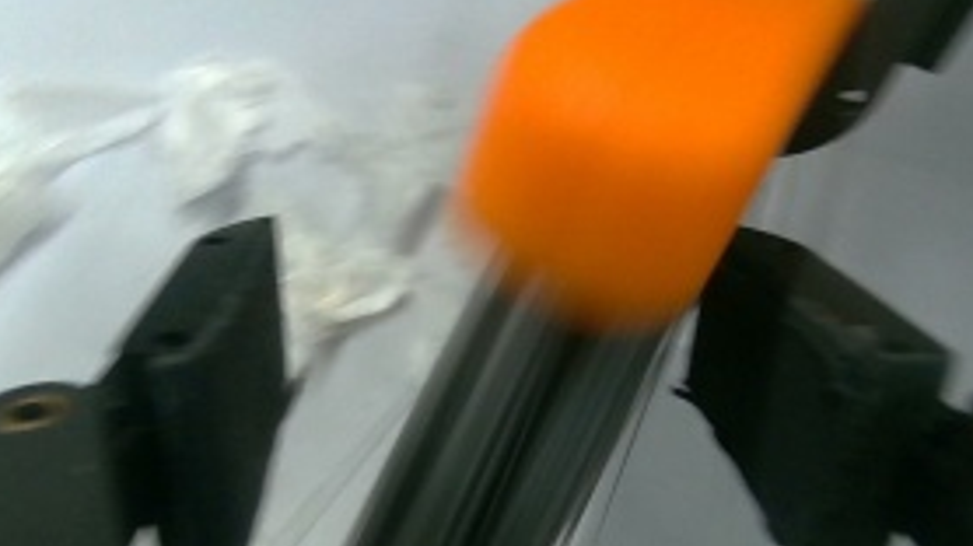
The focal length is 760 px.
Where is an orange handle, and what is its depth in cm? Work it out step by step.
Pixel: (659, 78)
Edges: (520, 37), (760, 176)
Size in pixels = √((760 − 520)² + (176 − 37)²) = 277 px
Actual size ≈ 2.9 cm
Depth = focal length × actual size / size in pixels = 760 × 2.9 / 277 = 8.0 cm
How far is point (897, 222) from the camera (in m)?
0.214
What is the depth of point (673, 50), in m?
0.081
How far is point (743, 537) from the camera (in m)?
0.184
